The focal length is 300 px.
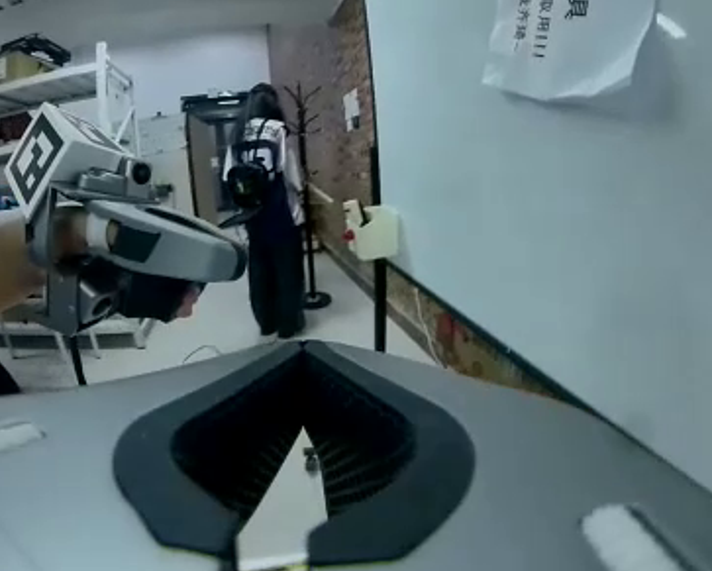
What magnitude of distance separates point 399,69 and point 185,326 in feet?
6.839

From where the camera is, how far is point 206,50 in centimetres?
271.6

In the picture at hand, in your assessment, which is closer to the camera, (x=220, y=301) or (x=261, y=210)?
(x=261, y=210)

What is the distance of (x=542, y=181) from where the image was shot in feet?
1.011

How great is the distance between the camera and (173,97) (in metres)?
2.844

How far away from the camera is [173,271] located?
15.8 cm

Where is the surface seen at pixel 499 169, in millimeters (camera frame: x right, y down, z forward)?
(199, -146, 368)

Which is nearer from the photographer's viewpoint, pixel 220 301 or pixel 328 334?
pixel 328 334

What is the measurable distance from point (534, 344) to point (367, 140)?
1.912 meters

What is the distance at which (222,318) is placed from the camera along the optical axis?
6.812 ft

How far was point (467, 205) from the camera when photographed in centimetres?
45.2

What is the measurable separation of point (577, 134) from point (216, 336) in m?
2.052

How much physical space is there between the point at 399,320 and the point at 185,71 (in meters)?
3.891

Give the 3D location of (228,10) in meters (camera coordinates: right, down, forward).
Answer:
(-0.982, -2.147, 1.550)

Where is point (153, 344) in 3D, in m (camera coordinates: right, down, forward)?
(-1.301, 0.458, 1.743)

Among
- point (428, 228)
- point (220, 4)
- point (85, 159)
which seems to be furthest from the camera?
point (220, 4)

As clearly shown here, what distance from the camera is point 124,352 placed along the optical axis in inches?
64.09

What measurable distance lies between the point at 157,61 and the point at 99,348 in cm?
351.6

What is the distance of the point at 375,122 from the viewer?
2.297 ft

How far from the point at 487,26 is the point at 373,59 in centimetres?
43.0

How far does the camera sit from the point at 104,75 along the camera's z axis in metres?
1.016

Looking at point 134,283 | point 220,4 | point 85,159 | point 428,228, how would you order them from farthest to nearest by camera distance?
point 220,4 > point 428,228 > point 134,283 > point 85,159
